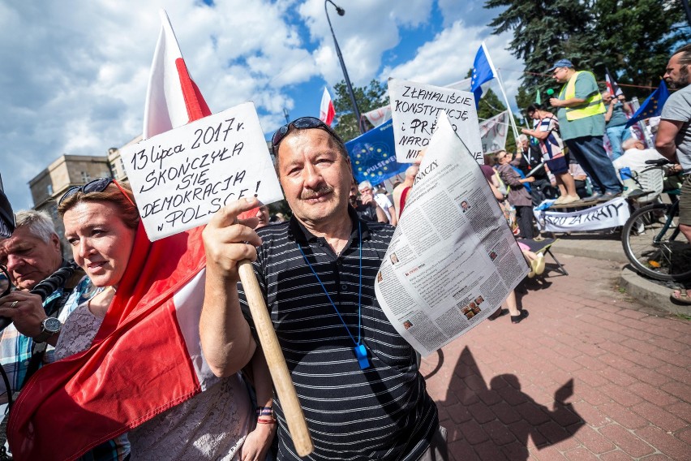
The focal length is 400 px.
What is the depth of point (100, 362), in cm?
98.2
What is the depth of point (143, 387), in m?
1.012
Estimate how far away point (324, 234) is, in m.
1.150
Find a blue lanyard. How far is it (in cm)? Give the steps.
Location: (358, 344)
Edges: (358, 221), (364, 368)
Size in pixels = √((364 - 358)² + (368 - 221)²) = 147 px
True size ≈ 36.6 cm
Depth = focal length × true size / size in pixels = 400 × 36.6 / 147 = 99.6 cm
